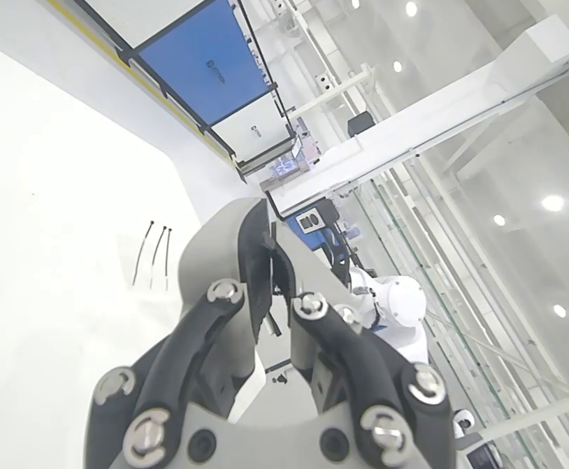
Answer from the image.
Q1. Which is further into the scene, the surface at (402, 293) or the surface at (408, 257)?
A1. The surface at (408, 257).

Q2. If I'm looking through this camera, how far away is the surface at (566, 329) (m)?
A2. 3.82 meters.

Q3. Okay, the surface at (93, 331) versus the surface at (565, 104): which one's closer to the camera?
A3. The surface at (93, 331).

